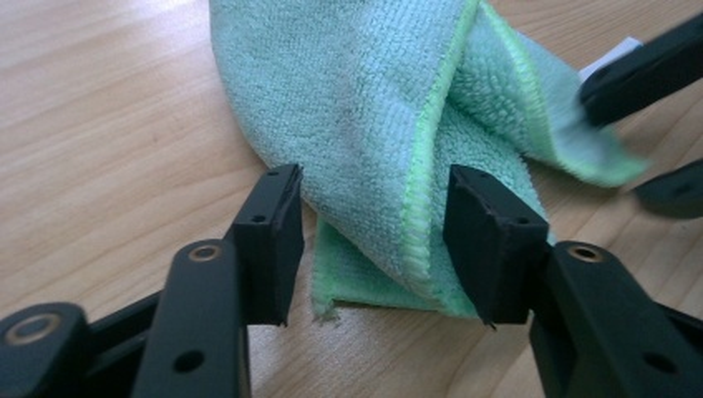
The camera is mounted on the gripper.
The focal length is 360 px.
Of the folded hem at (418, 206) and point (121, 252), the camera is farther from point (121, 252).
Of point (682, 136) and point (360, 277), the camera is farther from point (682, 136).
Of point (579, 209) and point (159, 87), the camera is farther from point (159, 87).
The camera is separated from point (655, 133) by 156 mm.
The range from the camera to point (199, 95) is 156 mm.
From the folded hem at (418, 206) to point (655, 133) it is 144 mm.
